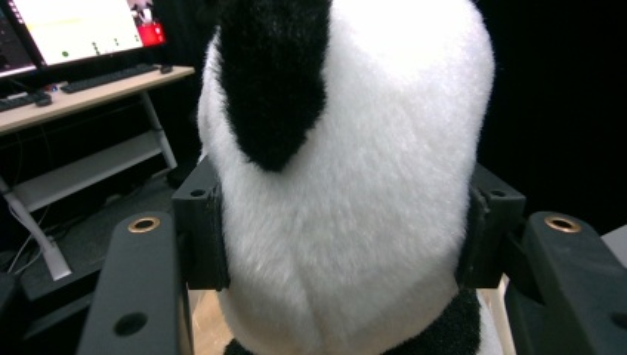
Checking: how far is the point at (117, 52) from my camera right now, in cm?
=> 165.5 cm
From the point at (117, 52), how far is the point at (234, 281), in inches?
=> 78.0 in
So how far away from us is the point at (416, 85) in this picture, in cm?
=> 6.9 cm
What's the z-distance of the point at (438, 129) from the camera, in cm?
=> 7.1 cm
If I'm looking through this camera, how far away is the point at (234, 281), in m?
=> 0.080 m
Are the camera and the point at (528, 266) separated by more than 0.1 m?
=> nope
